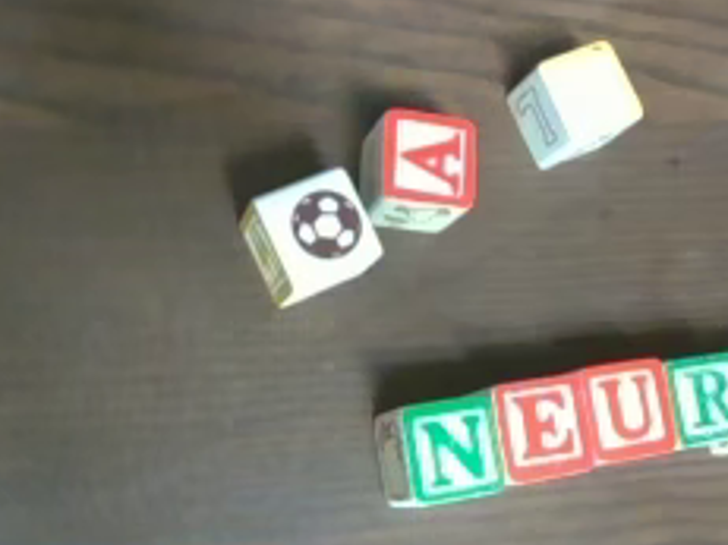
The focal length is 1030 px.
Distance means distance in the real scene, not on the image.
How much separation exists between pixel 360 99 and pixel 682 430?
0.15m

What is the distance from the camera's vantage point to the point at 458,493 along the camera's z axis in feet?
0.98

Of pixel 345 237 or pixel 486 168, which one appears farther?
pixel 486 168

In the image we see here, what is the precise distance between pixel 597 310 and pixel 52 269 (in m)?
0.18

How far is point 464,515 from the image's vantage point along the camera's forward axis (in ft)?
1.07

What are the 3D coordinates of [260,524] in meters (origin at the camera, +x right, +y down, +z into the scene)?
(-0.031, 0.076, 0.310)

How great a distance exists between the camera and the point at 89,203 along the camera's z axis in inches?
12.60

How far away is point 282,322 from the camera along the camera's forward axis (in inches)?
12.86

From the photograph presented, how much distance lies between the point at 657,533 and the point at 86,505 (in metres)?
0.19

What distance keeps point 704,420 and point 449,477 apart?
9.0cm

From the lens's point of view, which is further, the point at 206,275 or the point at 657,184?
the point at 657,184

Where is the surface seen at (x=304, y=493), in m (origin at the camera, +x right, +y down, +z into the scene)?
(-0.018, 0.068, 0.316)

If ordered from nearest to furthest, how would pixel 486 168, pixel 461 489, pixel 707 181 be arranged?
pixel 461 489, pixel 486 168, pixel 707 181

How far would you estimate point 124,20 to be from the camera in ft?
1.10

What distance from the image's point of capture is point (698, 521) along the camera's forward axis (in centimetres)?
34.7

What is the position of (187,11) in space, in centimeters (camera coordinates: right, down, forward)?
(-5.7, -8.6, 34.2)

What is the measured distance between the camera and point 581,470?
30.9 cm

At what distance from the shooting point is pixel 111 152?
32.5cm

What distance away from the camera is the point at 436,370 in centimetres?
33.6

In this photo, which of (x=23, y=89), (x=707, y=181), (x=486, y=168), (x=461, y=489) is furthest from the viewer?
(x=707, y=181)

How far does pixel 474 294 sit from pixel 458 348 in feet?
0.06

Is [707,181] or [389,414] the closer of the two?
[389,414]

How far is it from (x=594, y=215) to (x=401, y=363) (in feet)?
0.30
